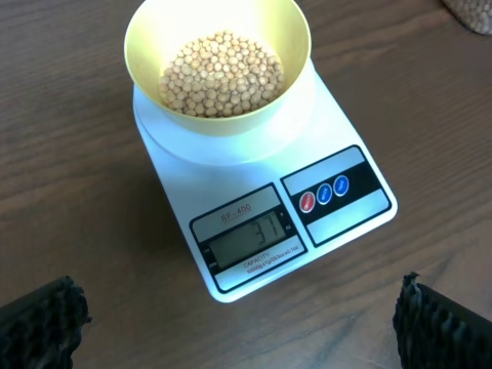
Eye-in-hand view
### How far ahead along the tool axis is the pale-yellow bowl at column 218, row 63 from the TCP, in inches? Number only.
7.5

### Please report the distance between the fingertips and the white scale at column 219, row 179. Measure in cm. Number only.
15.2

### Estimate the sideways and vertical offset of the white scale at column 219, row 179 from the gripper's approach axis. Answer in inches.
left 0.7 and down 1.2

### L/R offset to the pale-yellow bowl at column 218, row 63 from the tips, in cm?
left 1.8

